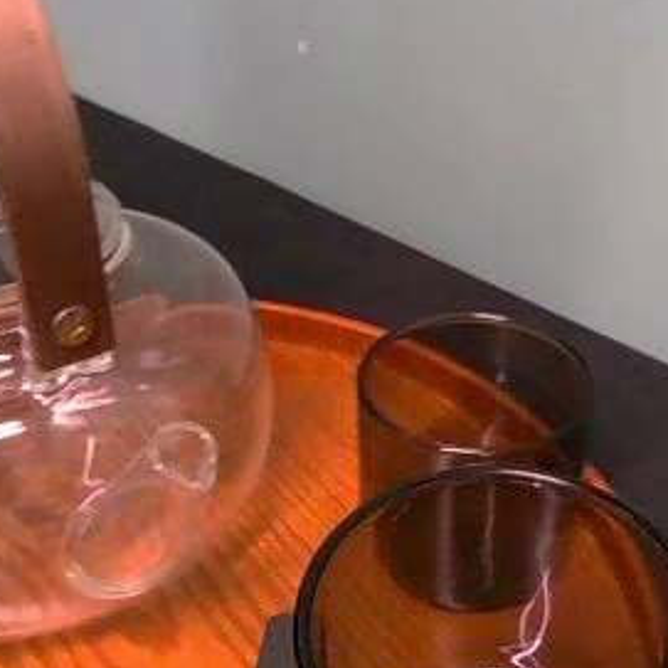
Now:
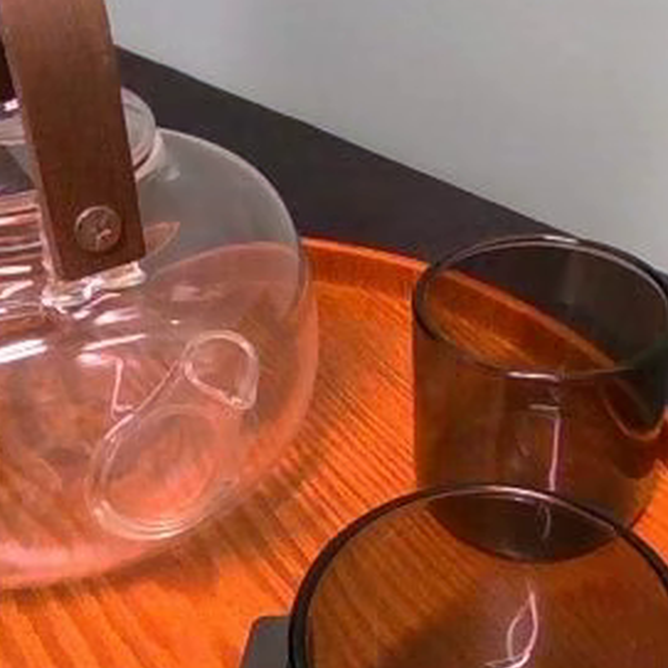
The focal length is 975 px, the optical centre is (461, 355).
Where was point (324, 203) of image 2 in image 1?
[279, 263]
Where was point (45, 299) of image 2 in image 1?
[24, 385]
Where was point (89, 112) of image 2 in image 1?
[66, 227]
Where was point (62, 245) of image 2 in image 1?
[41, 341]
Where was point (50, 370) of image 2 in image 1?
[28, 445]
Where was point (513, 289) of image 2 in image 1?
[450, 362]
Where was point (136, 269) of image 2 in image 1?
[107, 357]
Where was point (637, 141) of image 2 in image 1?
[571, 210]
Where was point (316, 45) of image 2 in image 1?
[274, 107]
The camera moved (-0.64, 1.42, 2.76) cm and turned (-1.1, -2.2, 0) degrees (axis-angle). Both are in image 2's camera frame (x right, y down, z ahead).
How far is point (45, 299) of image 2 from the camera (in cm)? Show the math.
In image 1: (24, 385)
Lens distortion: small
Without the rotation = (24, 385) rotated by (1.1, 2.2, 0) degrees = (68, 366)
Shift in y = 366 - 299 = 67 px
Pixels from centre = 366 - 355 = 11 px
Depth = (focal length * move down - pixels from centre * move ahead) / shift = (975 * 1.42 - 11 * 2.76) / 67 = (1384.5 - 30.36) / 67 = 1354.14 / 67 = 20.2 cm
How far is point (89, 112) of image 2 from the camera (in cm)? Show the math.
In image 1: (66, 227)
Lens distortion: small
Without the rotation = (66, 227) rotated by (1.1, 2.2, 0) degrees = (108, 210)
Shift in y = 210 - 112 = 98 px
Pixels from centre = 210 - 355 = -145 px
Depth = (focal length * move down - pixels from centre * move ahead) / shift = (975 * 1.42 - (-145) * 2.76) / 98 = (1384.5 - (-400.2)) / 98 = 1784.7 / 98 = 18.2 cm
